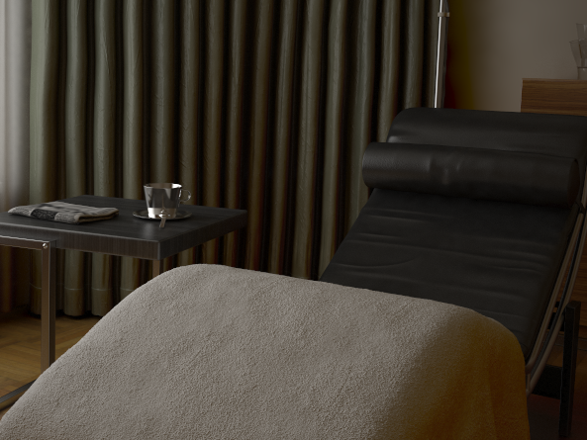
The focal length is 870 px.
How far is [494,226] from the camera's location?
2282mm

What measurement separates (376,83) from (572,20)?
0.76 meters

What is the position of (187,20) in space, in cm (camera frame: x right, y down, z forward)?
(-37, -70, 300)

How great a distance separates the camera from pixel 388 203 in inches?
96.6

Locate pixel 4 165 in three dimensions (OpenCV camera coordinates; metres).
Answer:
(-0.97, -0.18, 2.91)

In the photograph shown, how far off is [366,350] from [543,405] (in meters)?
1.30

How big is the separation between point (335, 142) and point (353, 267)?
3.50 feet

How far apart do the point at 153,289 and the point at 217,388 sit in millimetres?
334

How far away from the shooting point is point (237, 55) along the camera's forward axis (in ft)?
10.2

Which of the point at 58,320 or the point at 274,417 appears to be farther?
the point at 58,320

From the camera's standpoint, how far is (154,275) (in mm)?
2485

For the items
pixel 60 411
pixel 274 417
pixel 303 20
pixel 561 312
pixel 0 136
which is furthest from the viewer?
pixel 303 20

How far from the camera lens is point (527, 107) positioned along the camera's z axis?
2.96 m

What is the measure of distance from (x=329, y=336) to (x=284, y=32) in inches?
78.2

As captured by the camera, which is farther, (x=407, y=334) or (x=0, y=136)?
(x=0, y=136)

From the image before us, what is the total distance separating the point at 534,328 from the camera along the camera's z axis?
6.53 feet

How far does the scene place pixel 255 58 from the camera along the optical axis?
3.16 meters

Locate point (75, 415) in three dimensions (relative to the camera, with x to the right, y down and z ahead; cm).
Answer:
(-32, 29, 131)

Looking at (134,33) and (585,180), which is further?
(134,33)

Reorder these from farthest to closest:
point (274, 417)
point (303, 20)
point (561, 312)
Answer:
point (303, 20) → point (561, 312) → point (274, 417)

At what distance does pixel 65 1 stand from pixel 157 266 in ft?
3.53

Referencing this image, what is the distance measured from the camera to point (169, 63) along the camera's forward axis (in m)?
2.99

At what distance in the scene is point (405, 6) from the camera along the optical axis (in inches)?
128
